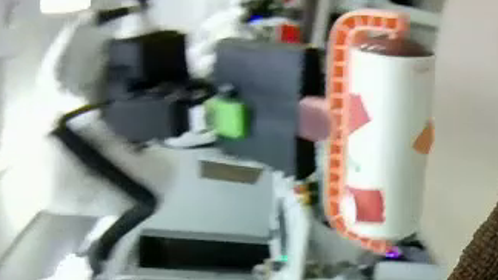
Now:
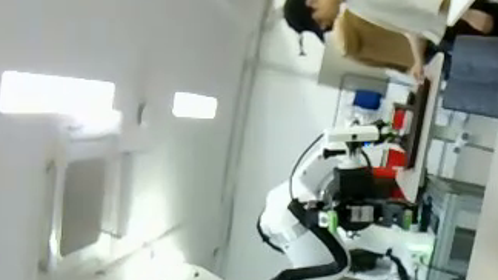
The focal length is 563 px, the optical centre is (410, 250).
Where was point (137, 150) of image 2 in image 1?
[7, 54]
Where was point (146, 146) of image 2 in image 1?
[16, 49]
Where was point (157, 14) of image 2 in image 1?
out of view
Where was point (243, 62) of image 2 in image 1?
out of view
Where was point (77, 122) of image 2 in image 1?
out of view
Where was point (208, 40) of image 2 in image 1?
out of view
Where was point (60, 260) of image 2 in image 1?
out of view
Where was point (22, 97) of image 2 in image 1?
out of view
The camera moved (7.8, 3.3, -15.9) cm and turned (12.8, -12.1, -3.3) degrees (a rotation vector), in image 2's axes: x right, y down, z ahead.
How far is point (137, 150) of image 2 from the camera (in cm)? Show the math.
In image 1: (7, 54)
Lens distortion: too large to triangulate
Depth ≈ 322.1 cm
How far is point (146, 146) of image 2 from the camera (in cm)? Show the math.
In image 1: (16, 49)
Lens distortion: too large to triangulate
Depth ≈ 335.3 cm
